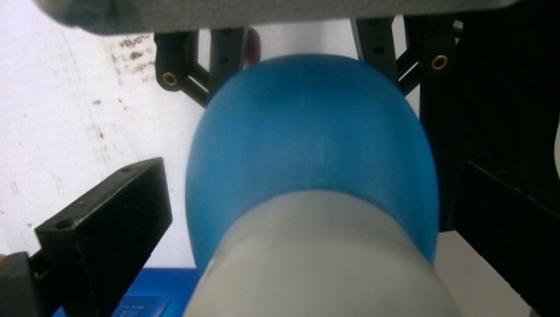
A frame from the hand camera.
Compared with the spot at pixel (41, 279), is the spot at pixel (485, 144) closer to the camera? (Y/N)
N

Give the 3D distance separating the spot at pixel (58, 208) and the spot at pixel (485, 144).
Around 48.2 centimetres.

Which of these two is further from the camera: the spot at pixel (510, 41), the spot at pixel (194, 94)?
It's the spot at pixel (510, 41).

